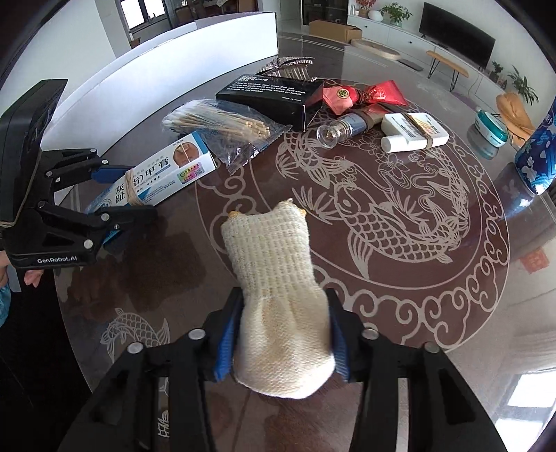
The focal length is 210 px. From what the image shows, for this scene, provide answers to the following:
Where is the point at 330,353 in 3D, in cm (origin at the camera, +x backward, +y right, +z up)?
(-8.6, 2.2, -5.2)

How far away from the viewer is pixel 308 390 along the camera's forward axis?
0.260 feet

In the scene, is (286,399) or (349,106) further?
(349,106)

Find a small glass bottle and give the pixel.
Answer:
[342,130]

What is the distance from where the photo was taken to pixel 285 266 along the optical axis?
109mm

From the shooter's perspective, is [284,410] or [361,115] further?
[361,115]

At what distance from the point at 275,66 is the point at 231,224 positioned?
205 millimetres

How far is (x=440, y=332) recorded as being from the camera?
11.4cm

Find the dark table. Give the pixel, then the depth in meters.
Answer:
[400,278], 0.134 meters

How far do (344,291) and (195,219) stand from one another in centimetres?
12.3

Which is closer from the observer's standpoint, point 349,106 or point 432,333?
point 432,333

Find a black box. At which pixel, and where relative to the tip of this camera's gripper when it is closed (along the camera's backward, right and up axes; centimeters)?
(271, 96), offset (-4.2, -1.1, 17.3)

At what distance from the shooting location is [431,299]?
12.5 cm

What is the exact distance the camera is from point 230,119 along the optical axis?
16.8 cm

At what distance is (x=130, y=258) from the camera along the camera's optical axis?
0.494 ft

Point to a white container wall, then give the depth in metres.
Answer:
[156,80], 0.204 metres

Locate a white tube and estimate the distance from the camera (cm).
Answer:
(414, 134), 17.3 cm

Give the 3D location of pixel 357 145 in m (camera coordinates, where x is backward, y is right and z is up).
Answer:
(-0.186, 0.074, 0.092)

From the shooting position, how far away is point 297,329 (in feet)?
0.292

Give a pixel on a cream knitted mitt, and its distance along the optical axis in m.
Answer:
(278, 299), 0.099 m

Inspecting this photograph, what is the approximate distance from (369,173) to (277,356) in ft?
0.525

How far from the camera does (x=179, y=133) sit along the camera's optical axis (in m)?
0.211

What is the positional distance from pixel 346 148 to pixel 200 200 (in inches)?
5.56
